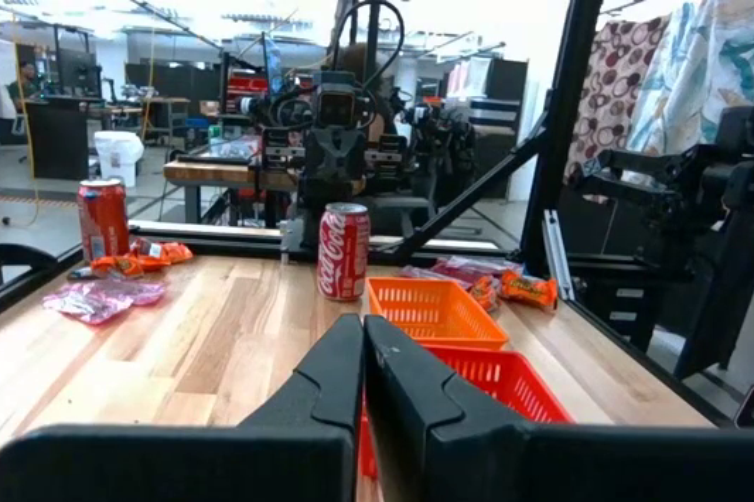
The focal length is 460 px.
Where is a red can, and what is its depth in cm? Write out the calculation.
Location: (344, 231)
Endpoints: (340, 298), (346, 203)
Span in the image = sqrt((346 - 340)**2 + (298 - 203)**2) = 95 px
Real span ~ 12.7 cm
Depth = focal length * real span / span in the image = 460 * 12.7 / 95 = 61.5 cm
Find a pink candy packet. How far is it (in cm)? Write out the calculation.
Location: (92, 301)
Endpoints: (43, 302), (153, 302)
Span in the image = 153 - 43 = 110 px
Real span ~ 13.0 cm
Depth = focal length * real span / span in the image = 460 * 13.0 / 110 = 54.4 cm
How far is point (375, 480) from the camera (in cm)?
32.6
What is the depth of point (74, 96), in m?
4.895
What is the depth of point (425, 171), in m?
1.882
